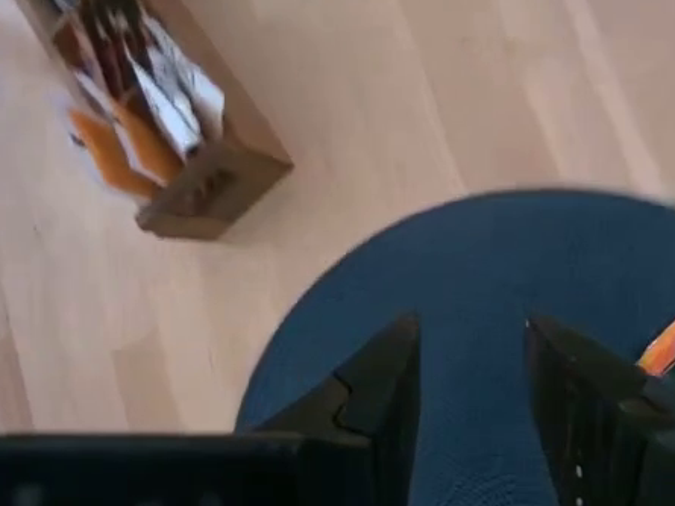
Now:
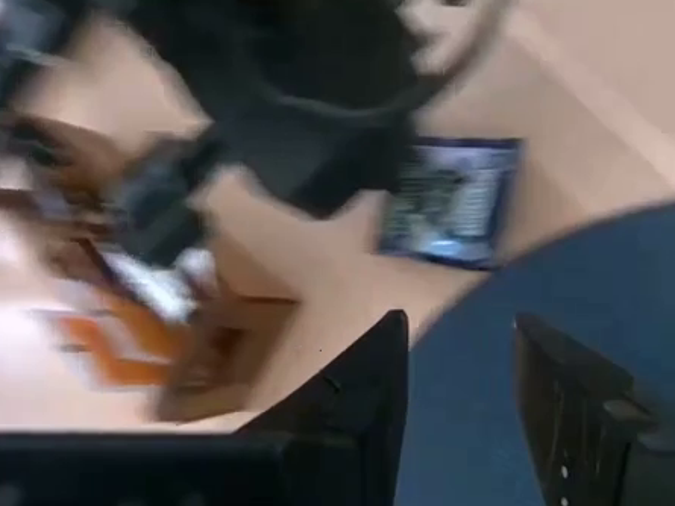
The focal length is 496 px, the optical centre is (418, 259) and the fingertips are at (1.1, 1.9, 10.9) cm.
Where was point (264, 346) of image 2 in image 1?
[250, 196]
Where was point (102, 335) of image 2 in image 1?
[106, 139]
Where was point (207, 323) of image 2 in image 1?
[204, 160]
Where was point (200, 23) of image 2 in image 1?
out of view
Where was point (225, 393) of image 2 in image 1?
[205, 223]
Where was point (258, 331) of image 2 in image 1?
[247, 180]
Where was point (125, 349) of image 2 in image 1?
[125, 158]
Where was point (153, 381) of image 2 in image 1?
[142, 192]
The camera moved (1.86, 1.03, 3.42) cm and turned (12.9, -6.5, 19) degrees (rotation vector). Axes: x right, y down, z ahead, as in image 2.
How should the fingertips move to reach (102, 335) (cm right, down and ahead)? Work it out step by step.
Same point in image 1: (106, 139)
Lens distortion: small
Without the rotation = (106, 139) rotated by (-12.9, 6.5, -19) degrees = (178, 346)
Disparity in x = 178 - 102 = 76 px
Pixels from centre = 178 - 418 = -240 px
Depth = (focal length × move right - pixels from centre × move ahead) / disparity = (496 × 1.86 - (-240) × 3.42) / 76 = (922.56 - (-820.8)) / 76 = 1743.36 / 76 = 22.9 cm
Right of the camera ≈ -14.8 cm
Down from the camera ≈ 3.6 cm
Offset = (right, down, depth) - fingertips = (-14.8, 3.6, 22.9) - (1.1, 1.9, 10.9) = (-15.9, 1.7, 12.0) cm
If I closed now, would that point be between the fingertips? no
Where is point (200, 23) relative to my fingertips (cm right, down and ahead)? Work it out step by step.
Same point in image 1: out of view, so can't triangulate
Depth ≈ 14.1 cm
Right of the camera = (x - centre x) × depth / focal length = (200 - 418) × 14.1 / 496 = -6.2 cm
Down from the camera = (y - centre y) × depth / focal length = (23 - 259) × 14.1 / 496 = -6.7 cm
Offset = (right, down, depth) - fingertips = (-6.2, -6.7, 14.1) - (1.1, 1.9, 10.9) = (-7.3, -8.6, 3.2) cm
If I closed now, would that point be between the fingertips? no
